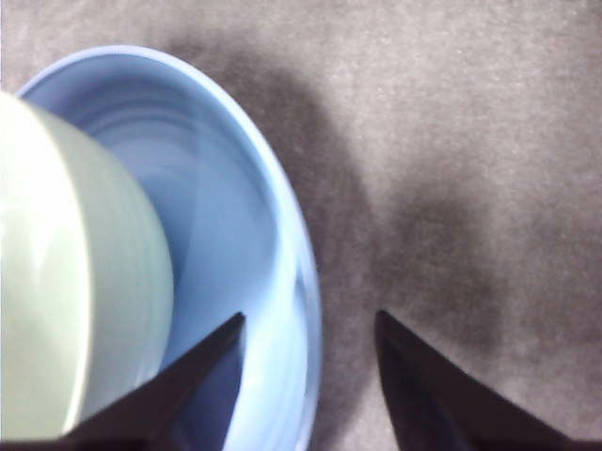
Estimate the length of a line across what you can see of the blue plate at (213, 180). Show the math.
Actual size ~ 15.0 cm
Opposite edges: (105, 47), (310, 430)
Apparent size = sqrt((310 - 105)**2 + (430 - 47)**2) = 434 px
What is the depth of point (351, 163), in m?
0.14
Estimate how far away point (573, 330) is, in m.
0.11
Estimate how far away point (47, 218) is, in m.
0.18
